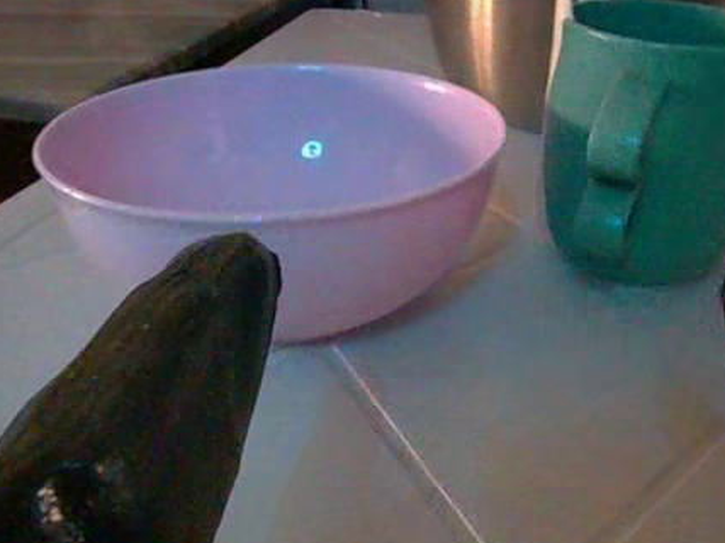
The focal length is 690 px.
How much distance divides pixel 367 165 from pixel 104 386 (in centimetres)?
20.6

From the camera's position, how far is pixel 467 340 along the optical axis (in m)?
0.214

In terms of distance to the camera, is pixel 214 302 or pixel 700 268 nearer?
pixel 214 302

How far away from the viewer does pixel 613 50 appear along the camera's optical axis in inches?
7.68

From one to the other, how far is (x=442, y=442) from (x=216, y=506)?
10.8 centimetres

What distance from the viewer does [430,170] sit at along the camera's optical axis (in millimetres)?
245

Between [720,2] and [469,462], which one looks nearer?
[469,462]

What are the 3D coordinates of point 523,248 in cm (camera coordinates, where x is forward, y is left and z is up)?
(26.0, -6.3, 0.9)

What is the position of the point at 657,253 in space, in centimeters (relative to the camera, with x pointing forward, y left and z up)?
(22.5, -10.1, 0.6)

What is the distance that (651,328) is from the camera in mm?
219

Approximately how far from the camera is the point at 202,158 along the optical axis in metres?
0.256

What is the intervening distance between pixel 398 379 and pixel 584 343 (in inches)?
2.45

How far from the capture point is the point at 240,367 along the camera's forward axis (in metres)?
0.085

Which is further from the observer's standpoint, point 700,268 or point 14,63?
point 14,63

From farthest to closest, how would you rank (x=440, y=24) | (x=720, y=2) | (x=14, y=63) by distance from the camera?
(x=14, y=63), (x=440, y=24), (x=720, y=2)

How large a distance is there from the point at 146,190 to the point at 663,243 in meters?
0.175

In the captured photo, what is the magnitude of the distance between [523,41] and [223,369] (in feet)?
0.991

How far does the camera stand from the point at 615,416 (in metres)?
0.185

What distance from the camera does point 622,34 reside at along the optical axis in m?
0.247

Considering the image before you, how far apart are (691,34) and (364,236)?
164 mm

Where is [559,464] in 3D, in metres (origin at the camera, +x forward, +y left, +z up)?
(0.171, -0.050, -0.048)

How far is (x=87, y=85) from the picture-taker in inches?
17.14

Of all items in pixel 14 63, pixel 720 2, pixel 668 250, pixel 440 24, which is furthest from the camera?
pixel 14 63
